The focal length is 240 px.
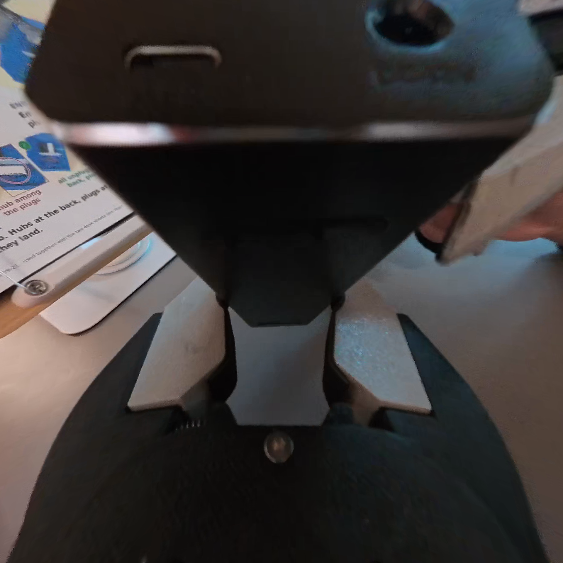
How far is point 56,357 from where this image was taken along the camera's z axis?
24.1cm

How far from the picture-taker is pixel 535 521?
124 mm

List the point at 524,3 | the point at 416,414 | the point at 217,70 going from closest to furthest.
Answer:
the point at 217,70 < the point at 416,414 < the point at 524,3

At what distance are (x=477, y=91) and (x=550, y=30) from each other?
0.16 metres

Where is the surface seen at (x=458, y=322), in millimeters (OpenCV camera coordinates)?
(152, 35, 203)

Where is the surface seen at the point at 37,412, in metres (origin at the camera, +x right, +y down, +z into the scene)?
(-0.212, 0.114, 0.205)

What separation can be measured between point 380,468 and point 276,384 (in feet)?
0.50

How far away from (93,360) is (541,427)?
1.179 feet

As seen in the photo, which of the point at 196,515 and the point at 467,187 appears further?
the point at 467,187

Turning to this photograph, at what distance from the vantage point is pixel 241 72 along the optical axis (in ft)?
0.10

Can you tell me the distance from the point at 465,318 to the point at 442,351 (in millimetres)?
42

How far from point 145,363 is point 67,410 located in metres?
0.21

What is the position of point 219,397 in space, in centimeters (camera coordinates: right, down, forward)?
(-1.9, 3.6, 7.3)

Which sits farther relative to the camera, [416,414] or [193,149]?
[416,414]

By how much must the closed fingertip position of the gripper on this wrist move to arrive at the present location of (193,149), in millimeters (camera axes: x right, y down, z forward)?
(-11, -2, -122)

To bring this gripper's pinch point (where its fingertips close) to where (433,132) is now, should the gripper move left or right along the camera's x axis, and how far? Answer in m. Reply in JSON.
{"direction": "right", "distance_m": 0.019}

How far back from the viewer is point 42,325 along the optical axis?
0.903 ft

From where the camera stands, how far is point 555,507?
126 millimetres

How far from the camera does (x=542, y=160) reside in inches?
2.72

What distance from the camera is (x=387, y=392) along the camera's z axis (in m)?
0.06

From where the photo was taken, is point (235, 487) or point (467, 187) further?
point (467, 187)

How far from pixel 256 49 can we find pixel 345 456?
6.9 cm

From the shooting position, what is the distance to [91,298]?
28.9 centimetres

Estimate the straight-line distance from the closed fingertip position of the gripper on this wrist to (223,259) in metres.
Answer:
0.09

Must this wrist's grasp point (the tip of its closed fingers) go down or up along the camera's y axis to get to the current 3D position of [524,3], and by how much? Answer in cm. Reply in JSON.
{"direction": "up", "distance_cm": 12.7}

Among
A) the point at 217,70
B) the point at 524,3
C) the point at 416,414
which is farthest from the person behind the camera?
the point at 524,3

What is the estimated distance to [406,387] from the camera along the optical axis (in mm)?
65
